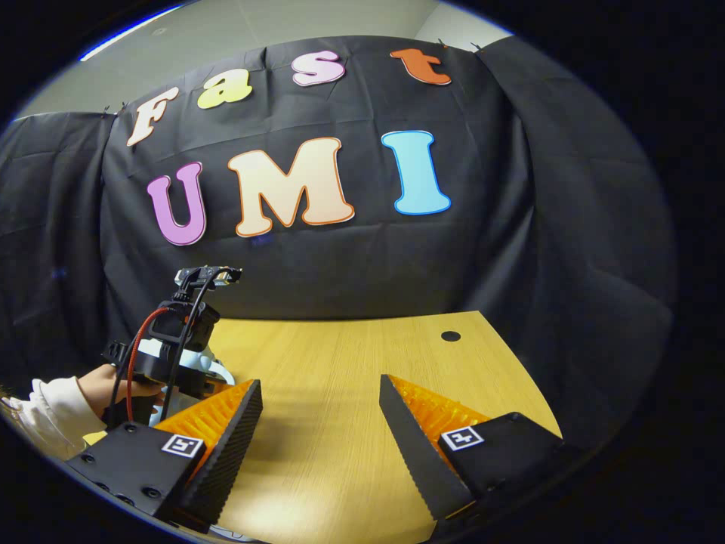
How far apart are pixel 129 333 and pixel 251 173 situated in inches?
42.28

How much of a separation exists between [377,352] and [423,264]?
0.34 m

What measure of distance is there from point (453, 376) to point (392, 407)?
446mm

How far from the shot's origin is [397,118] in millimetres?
678

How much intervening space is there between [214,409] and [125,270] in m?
1.14

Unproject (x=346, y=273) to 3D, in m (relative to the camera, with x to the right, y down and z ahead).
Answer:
(-0.050, 0.007, 0.757)

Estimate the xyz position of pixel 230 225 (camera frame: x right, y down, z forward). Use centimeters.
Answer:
(-42.5, -17.9, 69.6)

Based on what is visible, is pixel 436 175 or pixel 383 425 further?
pixel 436 175

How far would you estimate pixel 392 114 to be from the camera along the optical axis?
676 mm

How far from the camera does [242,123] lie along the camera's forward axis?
651 millimetres

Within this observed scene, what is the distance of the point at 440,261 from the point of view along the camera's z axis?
2.466ft

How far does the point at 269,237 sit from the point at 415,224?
1.496ft

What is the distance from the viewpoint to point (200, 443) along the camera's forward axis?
5.2cm

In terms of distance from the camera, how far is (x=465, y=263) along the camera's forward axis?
758 mm

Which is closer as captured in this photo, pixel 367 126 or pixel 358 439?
pixel 358 439

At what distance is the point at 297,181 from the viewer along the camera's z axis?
69.4cm

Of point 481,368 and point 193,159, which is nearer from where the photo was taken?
point 481,368

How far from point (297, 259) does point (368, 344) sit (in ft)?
1.19

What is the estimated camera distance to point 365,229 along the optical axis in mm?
723

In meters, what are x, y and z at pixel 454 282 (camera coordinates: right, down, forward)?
(0.310, 0.036, 0.773)

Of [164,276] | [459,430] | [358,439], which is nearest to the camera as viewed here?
[459,430]

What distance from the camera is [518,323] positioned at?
831 mm

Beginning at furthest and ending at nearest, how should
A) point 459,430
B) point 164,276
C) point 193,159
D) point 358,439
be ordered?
point 164,276 → point 193,159 → point 358,439 → point 459,430
